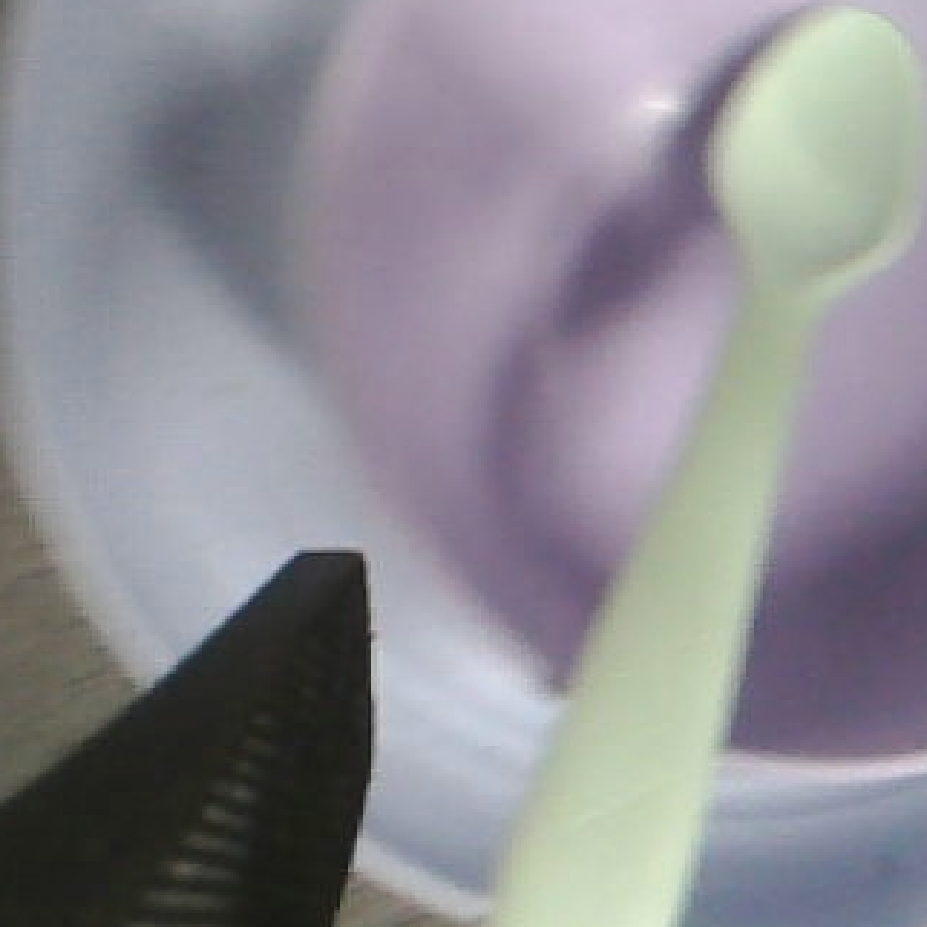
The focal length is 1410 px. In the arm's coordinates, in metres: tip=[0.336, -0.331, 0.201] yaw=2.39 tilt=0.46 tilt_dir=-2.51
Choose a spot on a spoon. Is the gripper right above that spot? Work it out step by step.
Spoon: at (819, 128)
Going straight down, the gripper lands at: (599, 502)
Offset right in the picture ≈ 0.034 m
Offset up in the picture ≈ 0.060 m
Picture right, in the arm's axes = (cos(yaw), sin(yaw)) = (cos(2.39), sin(2.39)) = (-0.731, 0.683)
Picture up, in the arm's axes = (-sin(yaw), cos(yaw)) = (-0.683, -0.731)
Move = offset right × picture right + offset up × picture up = 0.034 × (-0.731, 0.683) + 0.060 × (-0.683, -0.731) = (-0.066, -0.021) m
New position = tip + move = (0.336, -0.331) + (-0.066, -0.021) = (0.270, -0.352) m
Distance to move = √((-0.066)² + (-0.021)²) = 0.069 m
Lined up (within 0.02 m)? 0.069 ≥ 0.02, so no
